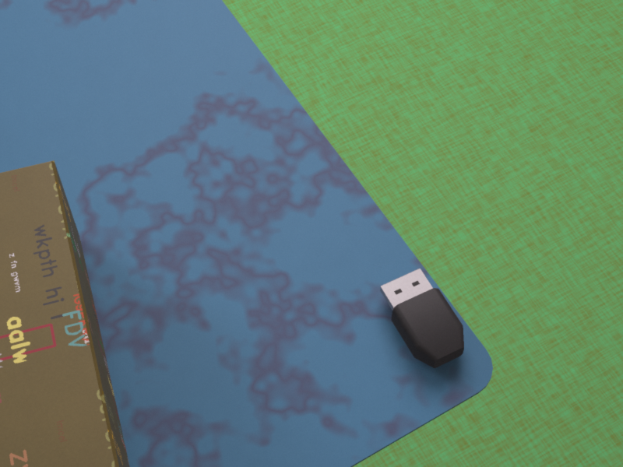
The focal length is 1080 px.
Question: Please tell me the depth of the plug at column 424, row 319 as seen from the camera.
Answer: The depth is 12.6 in.

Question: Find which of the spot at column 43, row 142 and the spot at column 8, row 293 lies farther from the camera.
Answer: The spot at column 43, row 142 lies farther out.

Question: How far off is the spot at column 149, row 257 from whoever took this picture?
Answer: It's roughly 13.5 in from the lens.

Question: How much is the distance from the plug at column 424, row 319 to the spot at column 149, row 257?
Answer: Straight line: 3.5 in.

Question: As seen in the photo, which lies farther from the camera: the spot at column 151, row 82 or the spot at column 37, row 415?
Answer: It's the spot at column 151, row 82.

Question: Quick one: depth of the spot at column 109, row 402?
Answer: I'd say 11.2 in.

